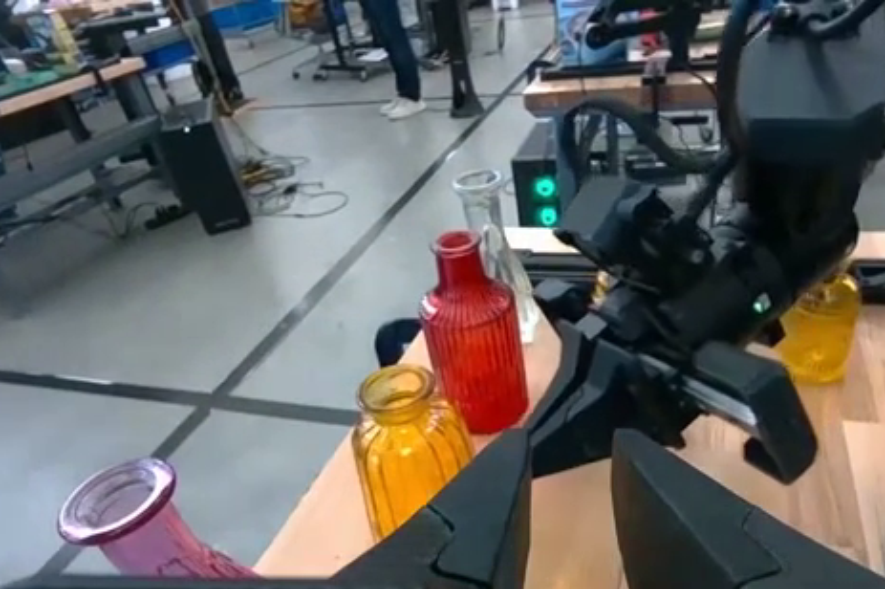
the pink vase at (121, 517) lateral displacement from the fingertips (m):
left 0.13
Up/down (gripper camera) from the gripper axis to the pink vase at (121, 517):
down
axial distance tip to the red vase at (469, 314) (m):
0.25
sideways alignment to the amber-yellow vase at (410, 433) (m):
left 0.06
